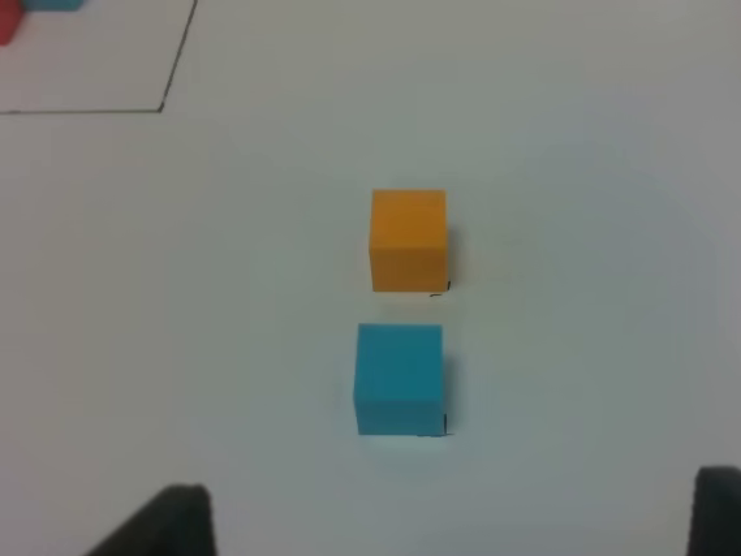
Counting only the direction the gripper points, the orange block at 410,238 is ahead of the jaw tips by 29.7 cm.
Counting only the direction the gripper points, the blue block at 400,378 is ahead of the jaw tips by 22.9 cm.
